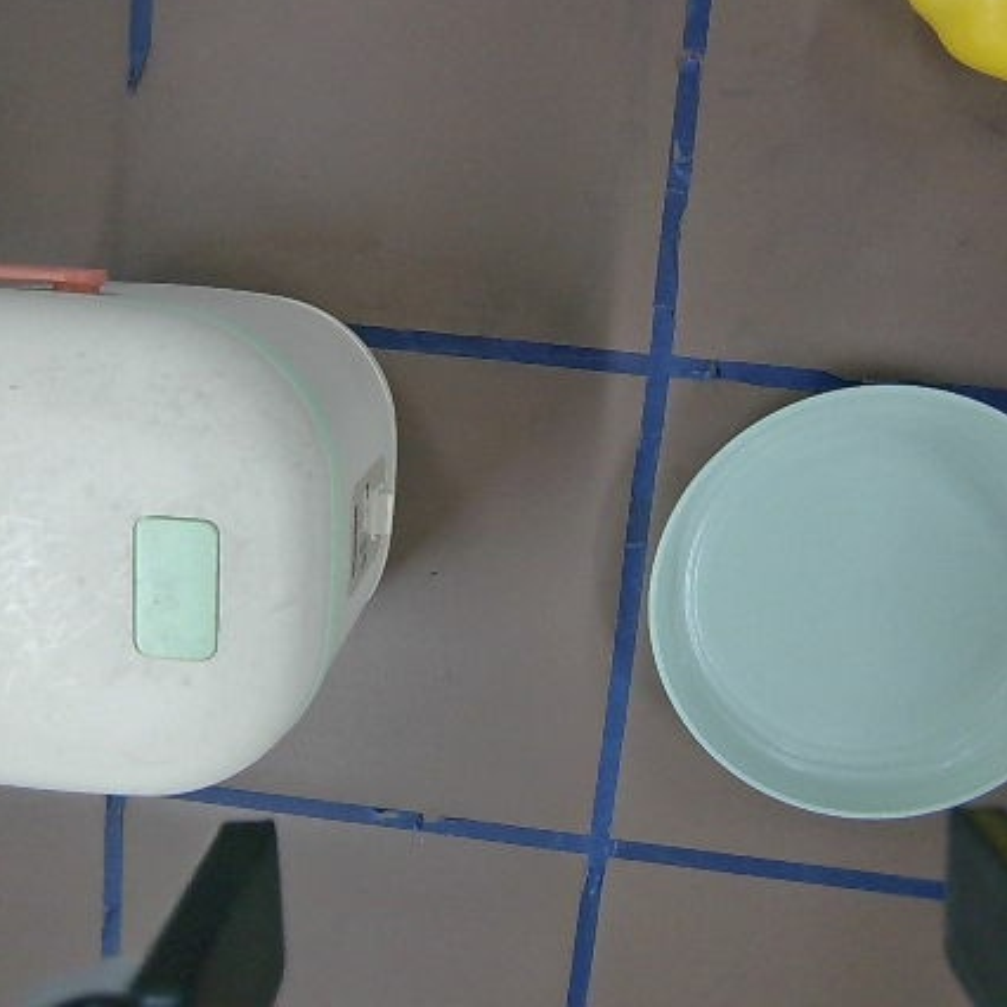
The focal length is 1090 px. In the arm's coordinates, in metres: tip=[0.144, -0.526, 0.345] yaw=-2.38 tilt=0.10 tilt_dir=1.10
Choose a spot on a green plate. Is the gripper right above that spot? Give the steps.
Green plate: pixel (880, 615)
Spot straight below the gripper: (623, 470)
Error right in the image ≈ 0.117 m
Error up in the image ≈ -0.067 m
Image right, in the arm's axes = (cos(yaw), sin(yaw)) = (cos(-2.38), sin(-2.38)) = (-0.724, -0.690)
Image up, in the arm's axes = (-sin(yaw), cos(yaw)) = (0.690, -0.724)
Move = error right × image right + error up × image up = 0.117 × (-0.724, -0.690) + (-0.067) × (0.690, -0.724) = (-0.131, -0.032) m
Target = tip + move = (0.144, -0.526) + (-0.131, -0.032) = (0.013, -0.558) m
Length of the move = √((-0.131)² + (-0.032)²) = 0.135 m
Lined up (within 0.02 m)? 0.135 ≥ 0.02, so no
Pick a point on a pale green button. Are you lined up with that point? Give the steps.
Pale green button: pixel (176, 551)
Spot straight below the gripper: (623, 470)
Error right in the image ≈ -0.135 m
Error up in the image ≈ 0.005 m (measured parallel to the ground, though from here the point appears below the landing spot)
Image right, in the arm's axes = (cos(yaw), sin(yaw)) = (cos(-2.38), sin(-2.38)) = (-0.724, -0.690)
Image up, in the arm's axes = (-sin(yaw), cos(yaw)) = (0.690, -0.724)
Move = error right × image right + error up × image up = -0.135 × (-0.724, -0.690) + 0.005 × (0.690, -0.724) = (0.101, 0.090) m
Target = tip + move = (0.144, -0.526) + (0.101, 0.090) = (0.245, -0.436) m
Length of the move = √(0.101² + 0.090²) = 0.135 m
Lined up (within 0.02 m)? 0.135 ≥ 0.02, so no
